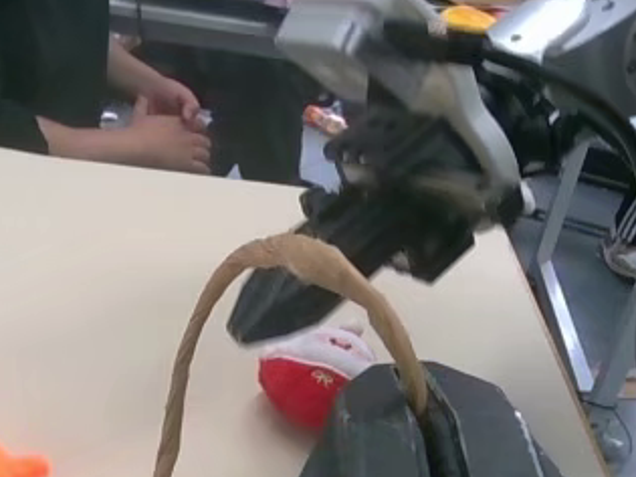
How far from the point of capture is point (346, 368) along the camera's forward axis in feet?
1.175

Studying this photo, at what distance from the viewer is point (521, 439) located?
0.242 feet

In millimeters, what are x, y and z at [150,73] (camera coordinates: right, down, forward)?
(-204, -198, 998)

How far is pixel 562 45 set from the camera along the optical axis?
30.3 cm

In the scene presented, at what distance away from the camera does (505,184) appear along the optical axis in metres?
0.298

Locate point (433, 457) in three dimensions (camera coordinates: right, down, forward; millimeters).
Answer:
(11, 21, 73)

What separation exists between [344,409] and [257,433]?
1.022ft

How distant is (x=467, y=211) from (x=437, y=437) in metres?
0.233

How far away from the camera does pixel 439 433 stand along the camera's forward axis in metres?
0.075

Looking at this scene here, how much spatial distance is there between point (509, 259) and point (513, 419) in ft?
1.652

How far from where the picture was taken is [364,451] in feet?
0.231

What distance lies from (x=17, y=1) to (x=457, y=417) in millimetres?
943

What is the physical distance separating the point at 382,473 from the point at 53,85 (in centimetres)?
94.3

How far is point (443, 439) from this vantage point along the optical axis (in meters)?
0.074

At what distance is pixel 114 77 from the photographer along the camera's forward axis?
3.233 feet

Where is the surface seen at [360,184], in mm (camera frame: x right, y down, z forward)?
(16, -19, 296)

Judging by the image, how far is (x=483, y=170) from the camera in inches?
11.60
